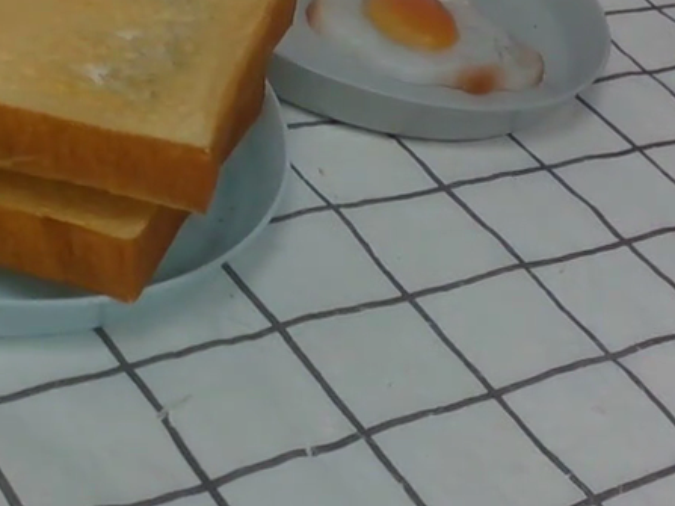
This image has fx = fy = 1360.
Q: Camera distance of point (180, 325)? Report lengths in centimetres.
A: approx. 35.4cm
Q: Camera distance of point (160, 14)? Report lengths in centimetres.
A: approx. 36.0cm
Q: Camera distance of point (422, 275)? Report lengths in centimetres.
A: approx. 40.6cm
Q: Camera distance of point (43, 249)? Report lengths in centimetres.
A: approx. 32.2cm
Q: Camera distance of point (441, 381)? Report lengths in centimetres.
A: approx. 37.3cm
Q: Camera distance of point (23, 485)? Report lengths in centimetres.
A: approx. 29.5cm
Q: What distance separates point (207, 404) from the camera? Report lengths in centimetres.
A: approx. 33.5cm
